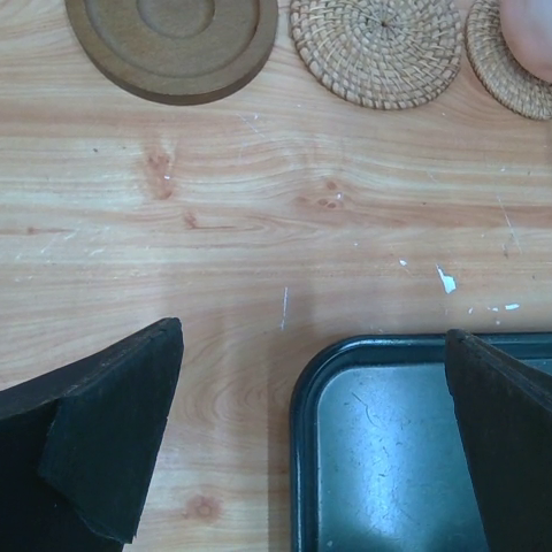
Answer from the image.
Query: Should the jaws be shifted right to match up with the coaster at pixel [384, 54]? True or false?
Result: True
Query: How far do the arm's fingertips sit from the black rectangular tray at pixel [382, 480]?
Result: 4.8 inches
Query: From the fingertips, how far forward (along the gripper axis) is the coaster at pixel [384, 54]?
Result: 7.4 inches
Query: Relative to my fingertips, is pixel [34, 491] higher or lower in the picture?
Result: Lower
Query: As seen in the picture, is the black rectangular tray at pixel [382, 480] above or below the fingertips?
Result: Below
